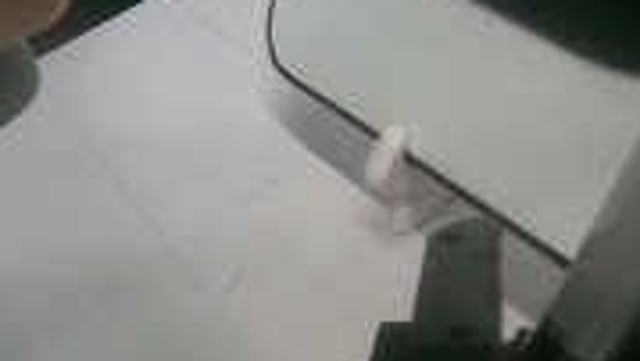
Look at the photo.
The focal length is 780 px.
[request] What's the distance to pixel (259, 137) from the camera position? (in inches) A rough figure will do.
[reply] 15
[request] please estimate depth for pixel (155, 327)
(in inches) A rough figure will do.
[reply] 12
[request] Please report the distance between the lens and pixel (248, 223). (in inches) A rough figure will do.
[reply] 13
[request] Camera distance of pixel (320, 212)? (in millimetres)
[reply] 314
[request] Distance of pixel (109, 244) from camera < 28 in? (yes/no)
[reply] Yes.
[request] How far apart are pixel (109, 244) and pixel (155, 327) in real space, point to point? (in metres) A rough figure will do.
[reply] 0.06
